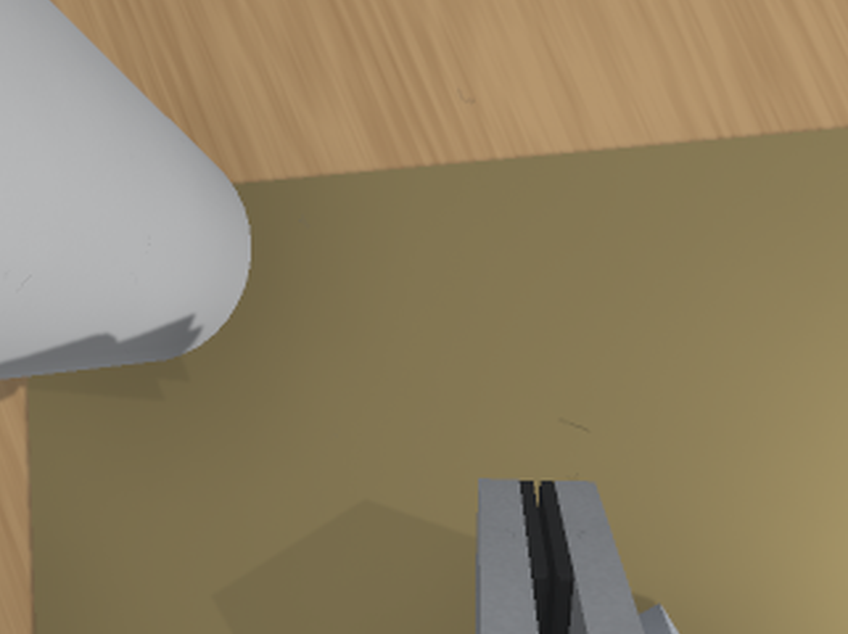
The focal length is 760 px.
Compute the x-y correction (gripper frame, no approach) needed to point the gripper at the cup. Left: 2.6 in, up: 1.8 in
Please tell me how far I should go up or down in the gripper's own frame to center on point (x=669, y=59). Up: 2.5 in
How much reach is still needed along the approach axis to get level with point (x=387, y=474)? Approximately 2.5 in
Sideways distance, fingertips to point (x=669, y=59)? Right: 1.3 in
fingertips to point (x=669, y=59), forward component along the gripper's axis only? Approximately 3.5 in
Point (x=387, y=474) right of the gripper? No
